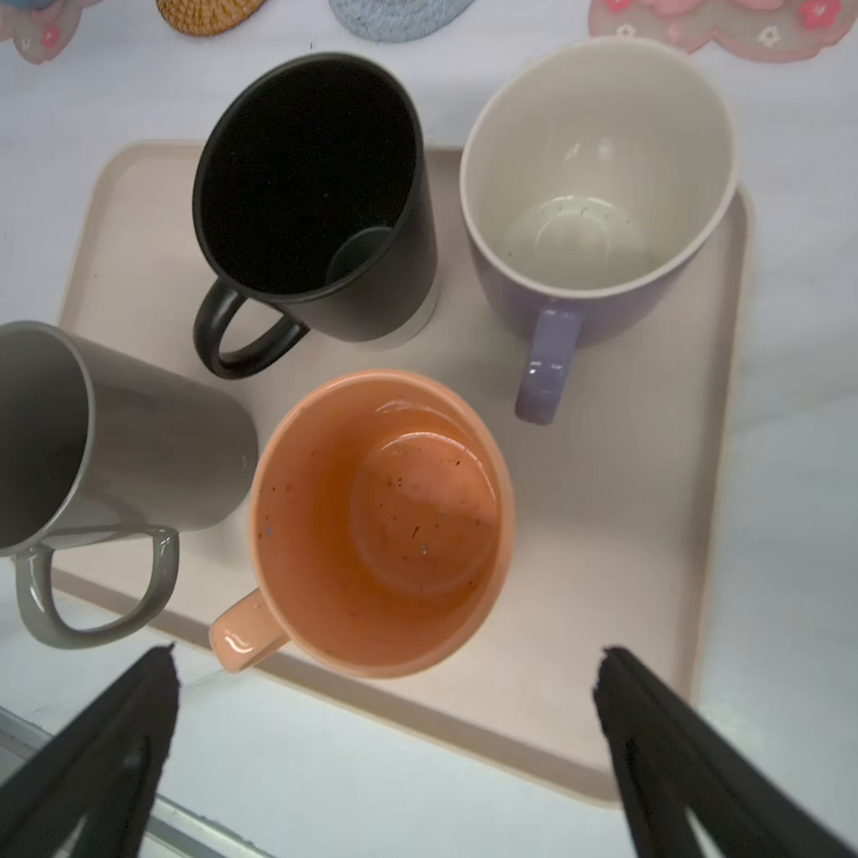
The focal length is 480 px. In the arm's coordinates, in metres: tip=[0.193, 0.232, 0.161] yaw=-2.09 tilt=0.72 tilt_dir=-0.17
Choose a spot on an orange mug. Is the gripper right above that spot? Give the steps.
Orange mug: at (377, 520)
Going straight down, the gripper lands at: (464, 582)
Offset right in the image ≈ -0.042 m
Offset up in the image ≈ 0.025 m
Image right, in the arm's axes = (cos(yaw), sin(yaw)) = (cos(-2.09), sin(-2.09)) = (-0.496, -0.868)
Image up, in the arm's axes = (-sin(yaw), cos(yaw)) = (0.868, -0.496)
Move = offset right × image right + offset up × image up = -0.042 × (-0.496, -0.868) + 0.025 × (0.868, -0.496) = (0.043, 0.024) m
Target = tip + move = (0.193, 0.232) + (0.043, 0.024) = (0.236, 0.256) m
Length of the move = √(0.043² + 0.024²) = 0.049 m
Lined up (within 0.02 m)? 0.049 ≥ 0.02, so no
